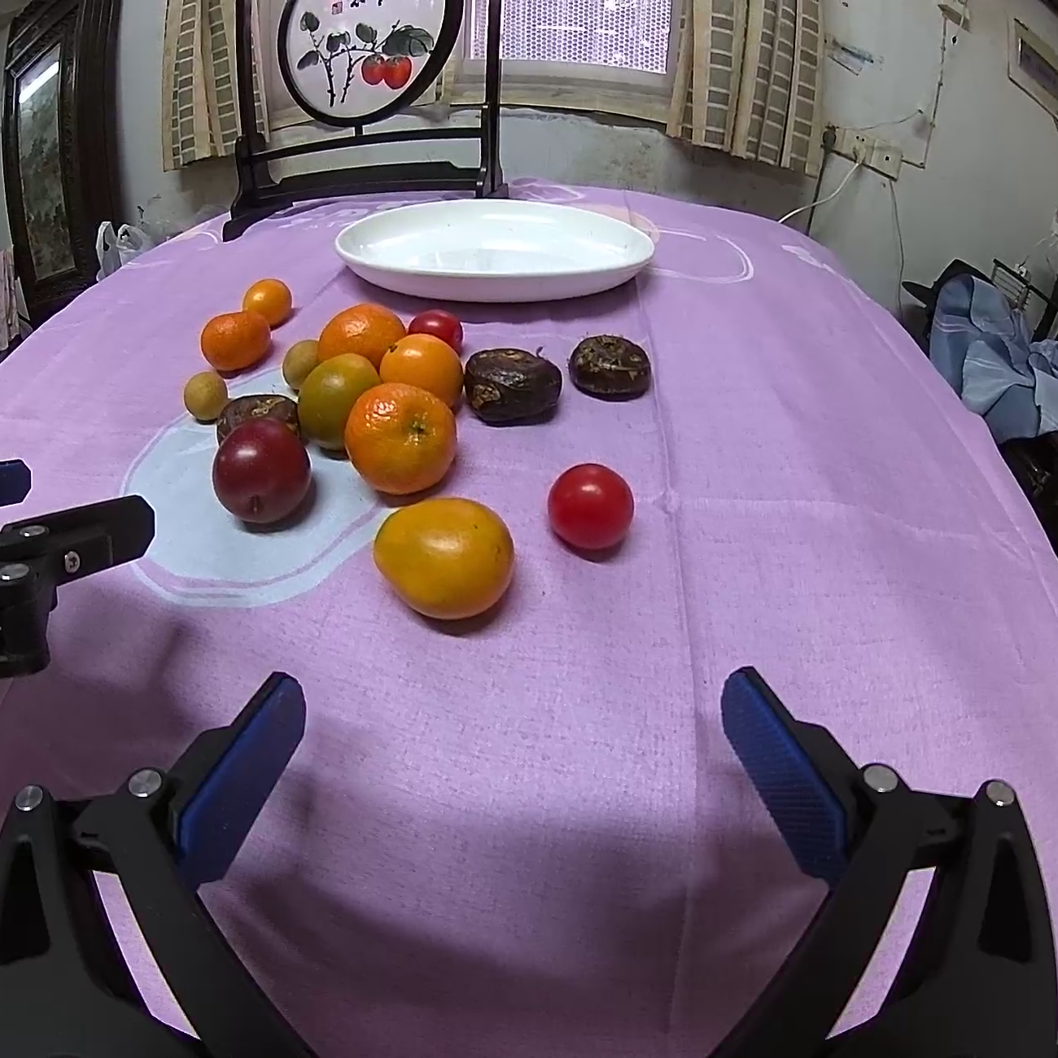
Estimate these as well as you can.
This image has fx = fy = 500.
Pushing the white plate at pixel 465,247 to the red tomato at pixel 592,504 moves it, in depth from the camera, closer
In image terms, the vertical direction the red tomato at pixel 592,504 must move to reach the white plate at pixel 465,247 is up.
